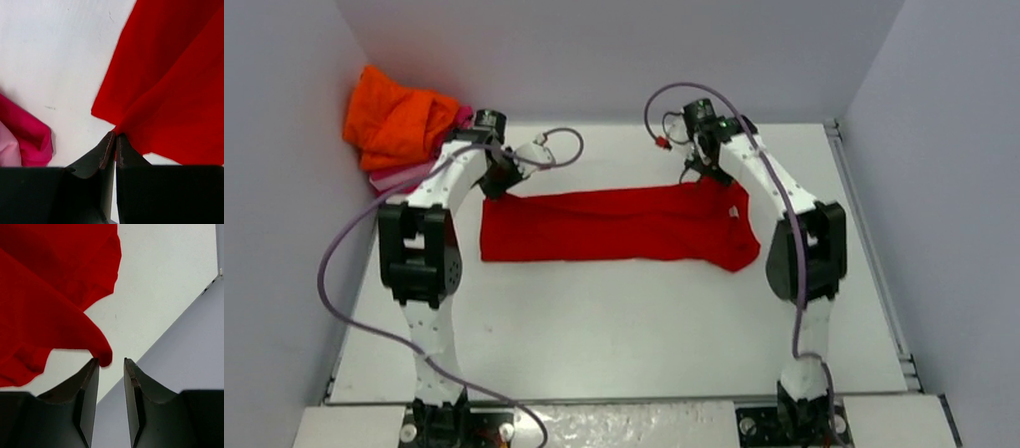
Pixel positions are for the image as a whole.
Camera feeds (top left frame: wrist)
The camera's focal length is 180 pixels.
> 0.2 m forward along the gripper axis — would that still leave it short of the pink t-shirt at column 13, row 135?
No
> How far to the side of the end effector does the pink t-shirt at column 13, row 135 lie? I need it in m. Tell me briefly.
From here, 0.159 m left.
